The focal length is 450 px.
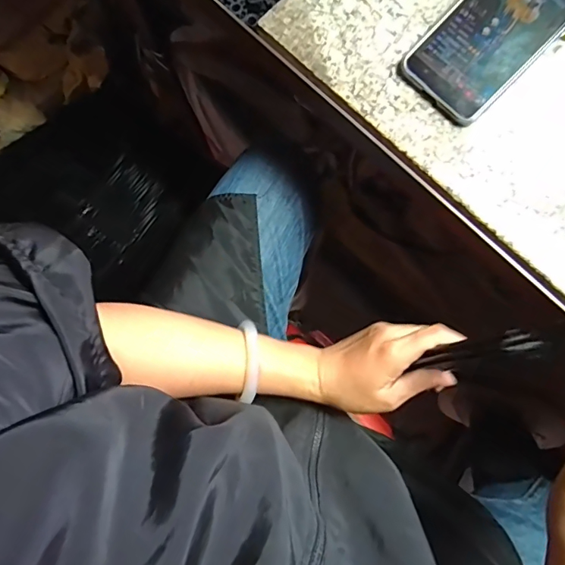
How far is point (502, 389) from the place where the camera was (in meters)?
0.818

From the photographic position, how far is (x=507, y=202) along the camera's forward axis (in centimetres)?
33.4

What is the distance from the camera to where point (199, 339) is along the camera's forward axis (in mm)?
354

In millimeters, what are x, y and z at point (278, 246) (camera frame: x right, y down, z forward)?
(-4, -42, 507)

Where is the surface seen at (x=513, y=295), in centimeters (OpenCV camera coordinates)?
(41.5, 2.2, 79.8)

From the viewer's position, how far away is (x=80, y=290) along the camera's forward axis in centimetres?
26.9

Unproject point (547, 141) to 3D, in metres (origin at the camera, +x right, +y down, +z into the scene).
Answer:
(0.209, -0.111, 0.339)

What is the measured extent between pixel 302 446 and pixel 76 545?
0.234m

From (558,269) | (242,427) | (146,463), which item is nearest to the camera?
(146,463)

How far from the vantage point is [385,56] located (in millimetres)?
351

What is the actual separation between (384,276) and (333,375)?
63.8 centimetres

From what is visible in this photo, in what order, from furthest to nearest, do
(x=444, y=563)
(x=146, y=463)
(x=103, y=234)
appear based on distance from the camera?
(x=103, y=234)
(x=444, y=563)
(x=146, y=463)

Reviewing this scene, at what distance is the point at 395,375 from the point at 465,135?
19.9cm

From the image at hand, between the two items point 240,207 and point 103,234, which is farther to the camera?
point 103,234

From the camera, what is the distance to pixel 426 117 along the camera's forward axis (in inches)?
13.53

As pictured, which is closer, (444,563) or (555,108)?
(555,108)

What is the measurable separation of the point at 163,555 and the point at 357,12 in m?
0.389

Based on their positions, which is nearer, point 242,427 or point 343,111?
point 242,427

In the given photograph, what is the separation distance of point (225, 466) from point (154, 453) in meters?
0.038

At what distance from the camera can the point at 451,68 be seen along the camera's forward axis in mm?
333

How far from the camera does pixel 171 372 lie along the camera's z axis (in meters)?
0.338

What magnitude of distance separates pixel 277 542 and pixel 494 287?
0.727 meters

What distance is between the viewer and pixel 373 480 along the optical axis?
1.183 ft
